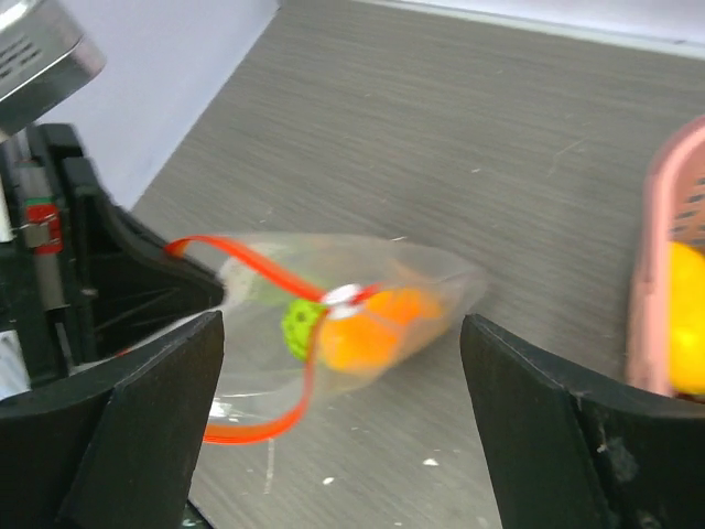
the point at (550,213) or the point at (240,69) in front = The point at (550,213)
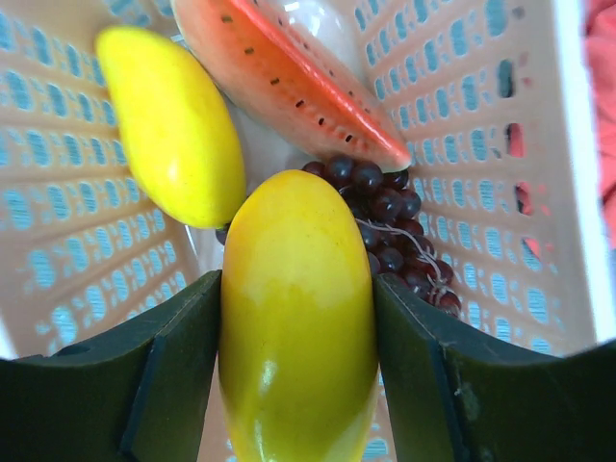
the point at (394,80) or the point at (27,245) in front = The point at (27,245)
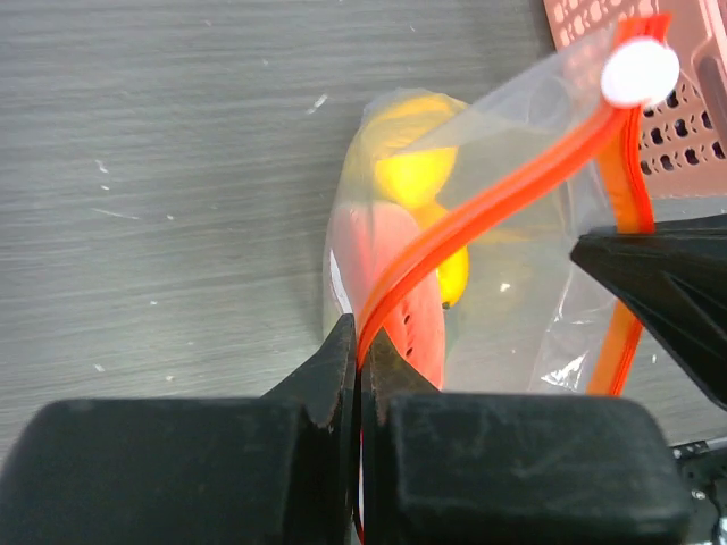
the point at (656,400) or the point at (252,50) in front = The point at (252,50)
